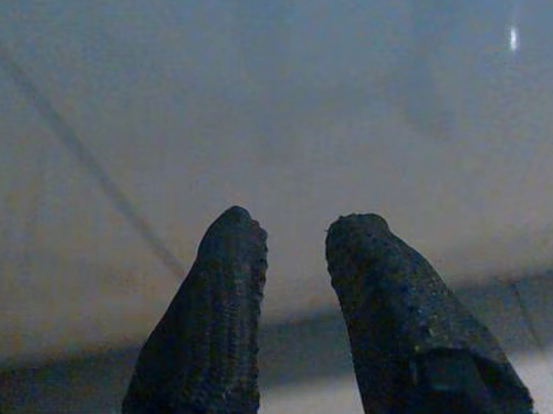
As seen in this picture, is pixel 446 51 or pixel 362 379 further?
pixel 446 51

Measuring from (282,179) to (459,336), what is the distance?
29.4 centimetres

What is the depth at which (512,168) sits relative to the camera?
15.44 inches

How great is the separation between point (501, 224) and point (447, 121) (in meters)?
0.214

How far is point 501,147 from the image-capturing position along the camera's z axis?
1.193ft

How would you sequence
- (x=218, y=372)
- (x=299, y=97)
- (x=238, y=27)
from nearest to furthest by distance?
(x=218, y=372)
(x=238, y=27)
(x=299, y=97)

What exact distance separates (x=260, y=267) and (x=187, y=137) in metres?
0.227

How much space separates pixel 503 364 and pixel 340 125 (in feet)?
0.844

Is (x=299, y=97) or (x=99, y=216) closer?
(x=299, y=97)

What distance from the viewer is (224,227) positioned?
90mm

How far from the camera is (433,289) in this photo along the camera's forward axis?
0.228 feet

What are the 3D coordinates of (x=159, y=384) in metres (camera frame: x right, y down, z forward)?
(-0.015, 0.023, 0.061)

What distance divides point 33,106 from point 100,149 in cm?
5.1

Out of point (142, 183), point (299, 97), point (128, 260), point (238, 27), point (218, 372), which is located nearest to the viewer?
point (218, 372)

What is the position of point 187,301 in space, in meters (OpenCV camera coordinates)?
(-0.014, 0.014, 0.071)

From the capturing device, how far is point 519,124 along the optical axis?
340mm

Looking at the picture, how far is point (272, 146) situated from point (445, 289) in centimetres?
25.3

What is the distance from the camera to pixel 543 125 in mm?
347

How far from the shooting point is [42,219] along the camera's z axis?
0.362 meters

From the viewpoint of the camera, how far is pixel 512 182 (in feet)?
1.357

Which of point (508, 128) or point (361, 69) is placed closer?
point (361, 69)

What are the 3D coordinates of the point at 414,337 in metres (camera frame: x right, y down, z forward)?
(0.018, 0.017, 0.062)

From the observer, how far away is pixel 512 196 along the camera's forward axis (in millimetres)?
435
